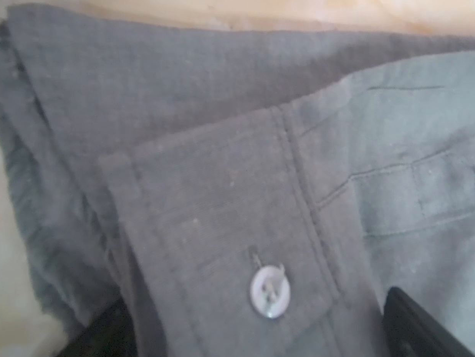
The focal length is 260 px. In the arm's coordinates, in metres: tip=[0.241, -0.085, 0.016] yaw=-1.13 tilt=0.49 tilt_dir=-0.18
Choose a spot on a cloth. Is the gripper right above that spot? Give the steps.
Cloth: pixel (442, 175)
Where the gripper would land: (257, 297)
Error right in the picture ≈ 0.093 m
Error up in the picture ≈ 0.039 m
Picture right, in the arm's axes = (cos(yaw), sin(yaw)) = (cos(-1.13), sin(-1.13)) = (0.427, -0.904)
Picture up, in the arm's axes = (-sin(yaw), cos(yaw)) = (0.904, 0.427)
Move = error right × picture right + error up × picture up = 0.093 × (0.427, -0.904) + 0.039 × (0.904, 0.427) = (0.075, -0.067) m
Target = tip + move = (0.241, -0.085) + (0.075, -0.067) = (0.316, -0.152) m
Length of the move = √(0.075² + (-0.067)²) = 0.101 m
Lined up (within 0.02 m)? 0.101 ≥ 0.02, so no
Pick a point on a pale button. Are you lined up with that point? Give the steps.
Pale button: pixel (268, 287)
Where the gripper would land: (257, 297)
Error right in the picture ≈ -0.001 m
Error up in the picture ≈ 0.014 m
Picture right, in the arm's axes = (cos(yaw), sin(yaw)) = (cos(-1.13), sin(-1.13)) = (0.427, -0.904)
Picture up, in the arm's axes = (-sin(yaw), cos(yaw)) = (0.904, 0.427)
Move = error right × picture right + error up × picture up = -0.001 × (0.427, -0.904) + 0.014 × (0.904, 0.427) = (0.012, 0.007) m
Target = tip + move = (0.241, -0.085) + (0.012, 0.007) = (0.253, -0.078) m
Length of the move = √(0.012² + 0.007²) = 0.014 m
Lined up (within 0.02 m)? 0.014 < 0.02, so yes
